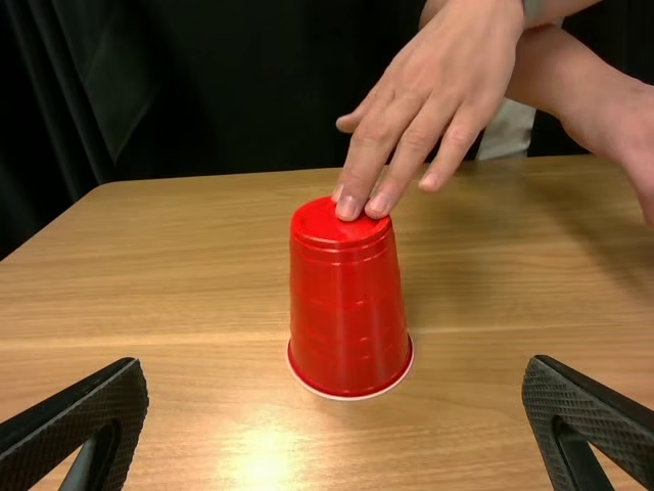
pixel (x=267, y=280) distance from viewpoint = 0.383 meters
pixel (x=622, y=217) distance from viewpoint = 0.434 meters
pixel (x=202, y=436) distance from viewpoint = 0.250 meters
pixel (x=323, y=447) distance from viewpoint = 0.239 meters
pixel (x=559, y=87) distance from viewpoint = 0.324 meters
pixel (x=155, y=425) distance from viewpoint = 0.259 meters
